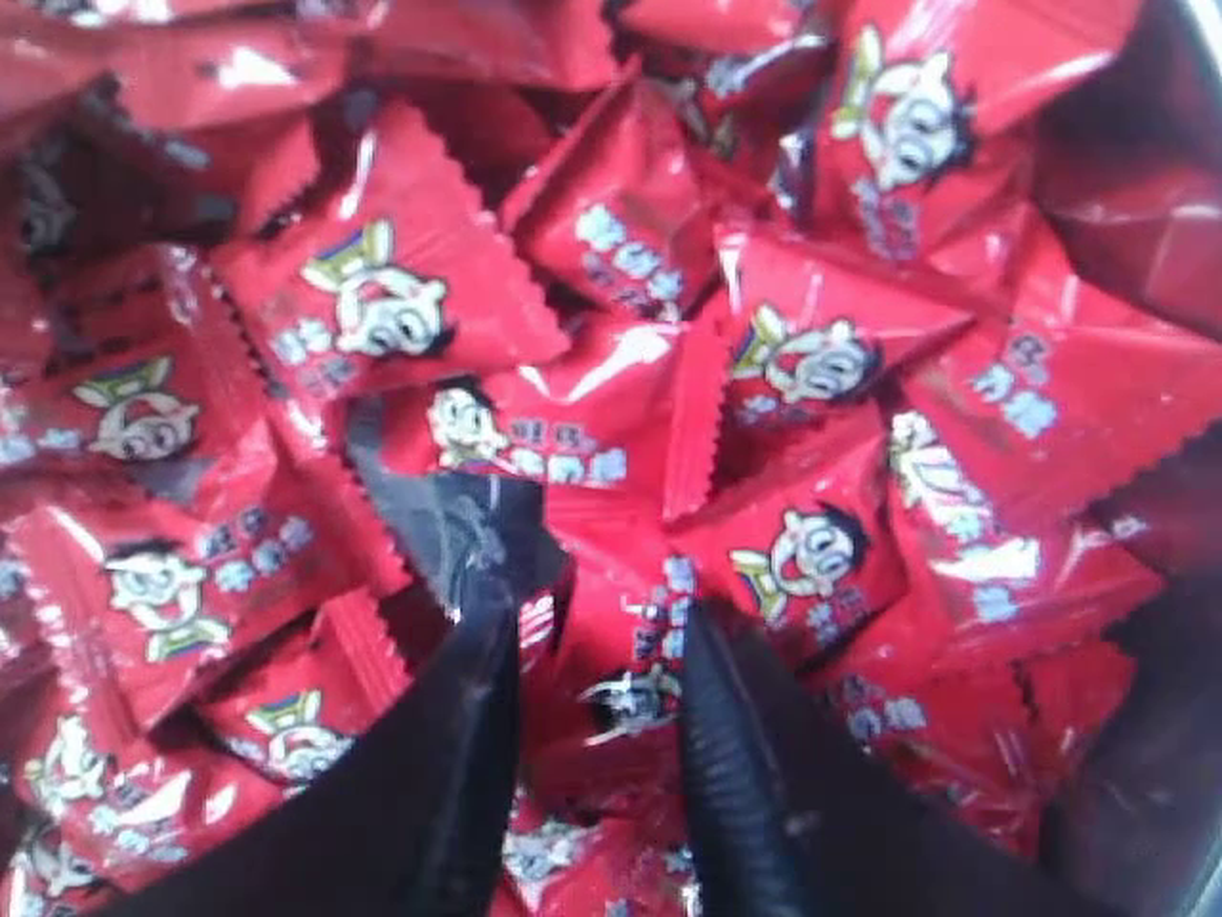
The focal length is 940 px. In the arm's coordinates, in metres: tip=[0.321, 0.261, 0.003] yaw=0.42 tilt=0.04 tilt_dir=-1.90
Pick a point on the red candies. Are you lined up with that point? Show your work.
Red candies: at (392, 308)
Where the gripper would land: (603, 669)
Offset right in the image ≈ -0.024 m
Offset up in the image ≈ 0.048 m
Image right, in the arm's axes = (cos(yaw), sin(yaw)) = (cos(0.42), sin(0.42)) = (0.913, 0.408)
Image up, in the arm's axes = (-sin(yaw), cos(yaw)) = (-0.408, 0.913)
Move = offset right × image right + offset up × image up = -0.024 × (0.913, 0.408) + 0.048 × (-0.408, 0.913) = (-0.041, 0.034) m
New position = tip + move = (0.321, 0.261) + (-0.041, 0.034) = (0.280, 0.295) m
Length of the move = √((-0.041)² + 0.034²) = 0.053 m
Lined up (within 0.02 m)? 0.053 ≥ 0.02, so no
